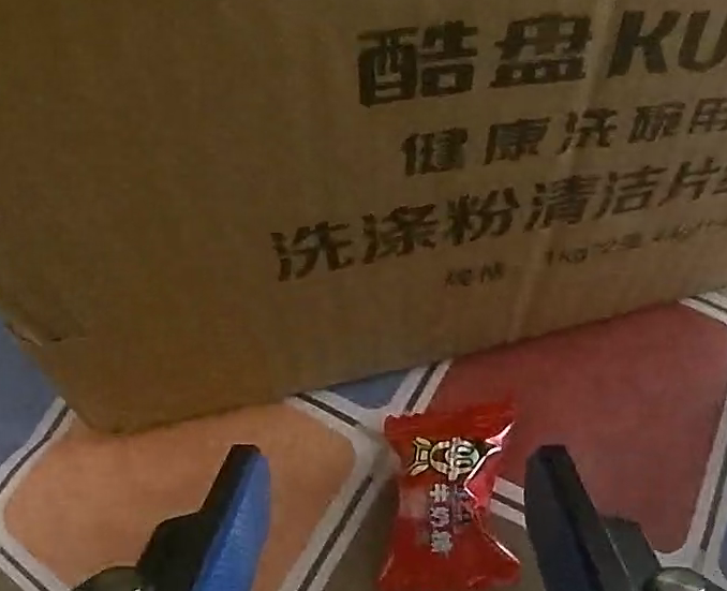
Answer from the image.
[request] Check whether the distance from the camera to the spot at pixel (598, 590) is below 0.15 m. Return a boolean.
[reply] true
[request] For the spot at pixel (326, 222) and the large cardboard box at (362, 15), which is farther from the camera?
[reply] the spot at pixel (326, 222)
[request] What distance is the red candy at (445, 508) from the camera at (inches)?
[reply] about 4.9 in
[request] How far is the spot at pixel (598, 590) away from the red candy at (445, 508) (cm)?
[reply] about 5.0 cm
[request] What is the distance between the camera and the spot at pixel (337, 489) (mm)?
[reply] about 142 mm
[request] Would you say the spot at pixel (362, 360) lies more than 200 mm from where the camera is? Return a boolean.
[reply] false
